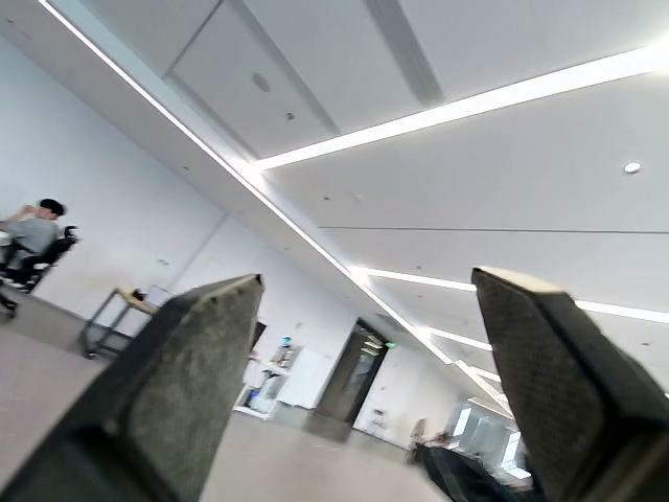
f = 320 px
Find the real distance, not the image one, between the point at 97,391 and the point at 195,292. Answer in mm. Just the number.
25
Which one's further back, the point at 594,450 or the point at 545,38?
point at 545,38
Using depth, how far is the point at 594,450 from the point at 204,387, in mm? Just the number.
73
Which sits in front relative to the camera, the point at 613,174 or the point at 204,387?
point at 204,387
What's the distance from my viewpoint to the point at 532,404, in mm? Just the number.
67
